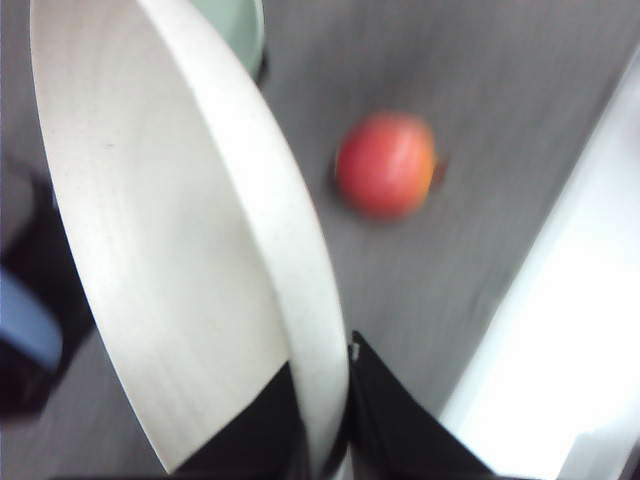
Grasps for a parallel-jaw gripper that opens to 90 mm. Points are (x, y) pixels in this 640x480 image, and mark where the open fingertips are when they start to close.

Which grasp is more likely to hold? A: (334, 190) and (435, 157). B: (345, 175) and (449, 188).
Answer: A

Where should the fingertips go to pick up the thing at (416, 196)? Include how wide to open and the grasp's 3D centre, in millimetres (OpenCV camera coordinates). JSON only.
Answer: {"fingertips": [[331, 176], [438, 169]], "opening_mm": 90, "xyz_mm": [44, -56, 385]}

